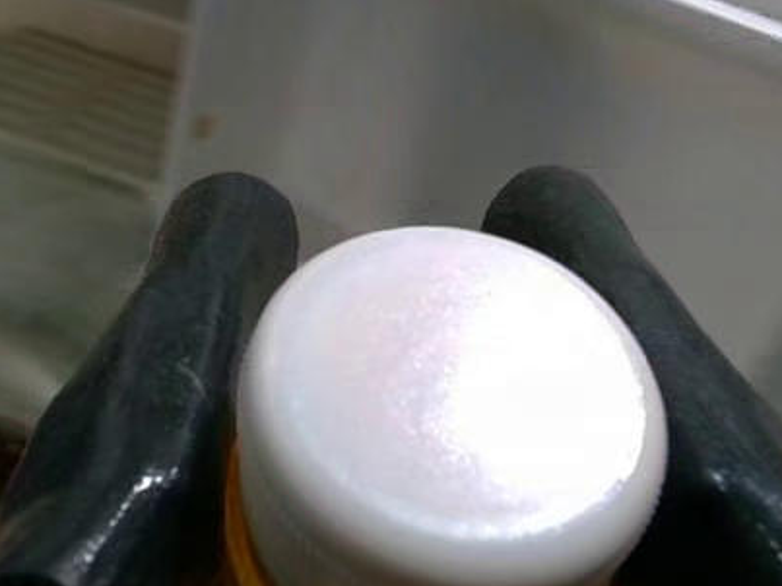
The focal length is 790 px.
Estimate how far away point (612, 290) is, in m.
0.073
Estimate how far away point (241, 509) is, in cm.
6.2
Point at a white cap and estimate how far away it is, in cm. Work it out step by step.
Location: (449, 412)
Endpoints: (241, 446), (664, 446)
Size in pixels = 664 - 241 = 423 px
Actual size: about 3.1 cm
Distance from the camera = focal length * actual size / size in pixels = 790 * 3.1 / 423 = 5.8 cm
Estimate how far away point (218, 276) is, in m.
0.073
